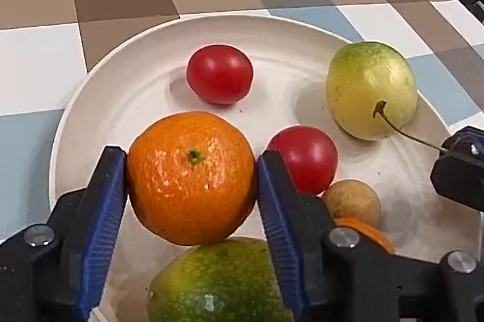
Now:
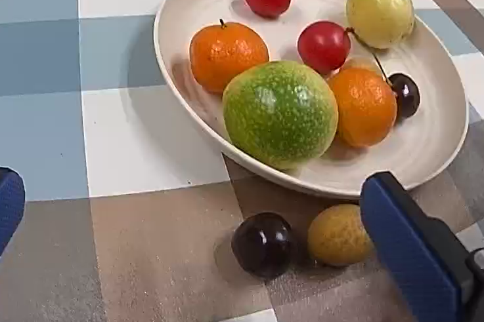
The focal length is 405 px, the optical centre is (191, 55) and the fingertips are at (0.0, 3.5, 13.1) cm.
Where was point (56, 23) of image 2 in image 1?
out of view
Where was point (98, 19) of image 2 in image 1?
out of view
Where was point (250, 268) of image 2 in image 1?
out of view
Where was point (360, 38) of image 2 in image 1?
[345, 129]
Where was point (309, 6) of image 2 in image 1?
[275, 79]
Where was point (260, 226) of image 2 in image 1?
out of view
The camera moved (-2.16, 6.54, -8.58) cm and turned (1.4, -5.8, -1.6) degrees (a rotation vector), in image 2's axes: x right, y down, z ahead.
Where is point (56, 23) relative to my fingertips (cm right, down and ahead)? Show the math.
In image 1: out of view, so can't triangulate
Depth ≈ 28.9 cm
Right of the camera ≈ -10.0 cm
Down from the camera ≈ -2.3 cm
From the fingertips = (right, down, depth) - fingertips = (-10.0, -2.3, 28.9) - (0.0, 3.5, 13.1) = (-10.0, -5.8, 15.8) cm
Is that point where the fingertips would close? no
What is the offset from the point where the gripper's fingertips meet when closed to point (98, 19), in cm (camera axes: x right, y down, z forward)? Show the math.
In image 1: out of view, so can't triangulate
Depth ≈ 30.0 cm
Right of the camera = (x - centre x) * depth / focal length = (98 - 191) * 30.0 / 405 = -6.9 cm
Down from the camera = (y - centre y) * depth / focal length = (19 - 55) * 30.0 / 405 = -2.7 cm
From the fingertips = (right, down, depth) - fingertips = (-6.9, -2.7, 30.0) - (0.0, 3.5, 13.1) = (-6.9, -6.2, 16.9) cm
Is that point where the fingertips would close? no
